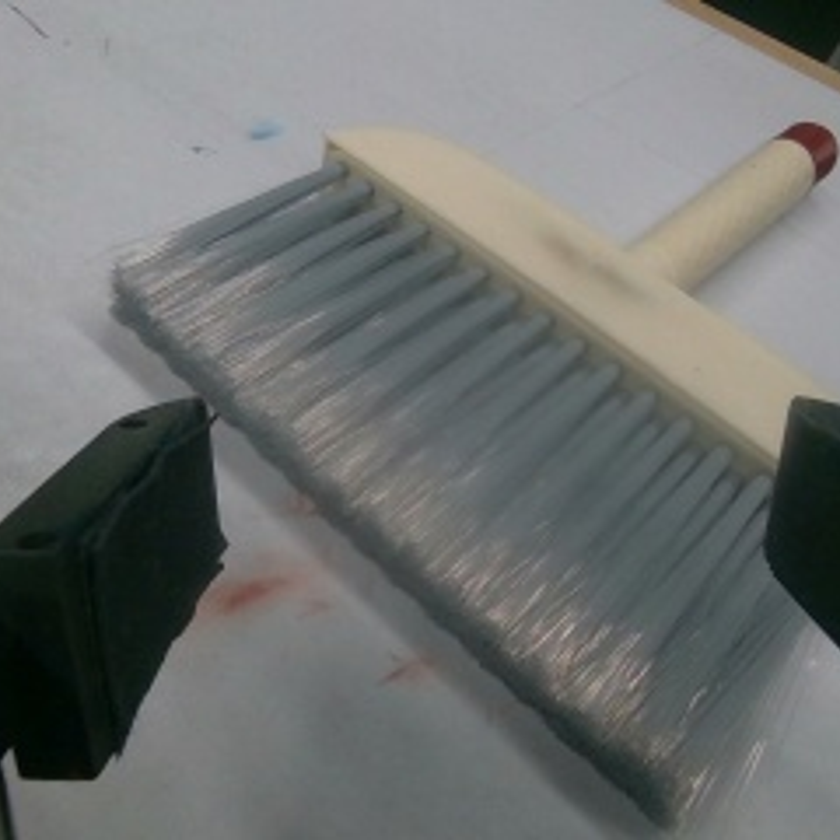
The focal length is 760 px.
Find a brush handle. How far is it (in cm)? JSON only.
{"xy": [761, 187], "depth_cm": 23.5}
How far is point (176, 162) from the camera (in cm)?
20.9
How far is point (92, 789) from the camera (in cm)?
11.4
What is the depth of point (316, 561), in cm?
14.3
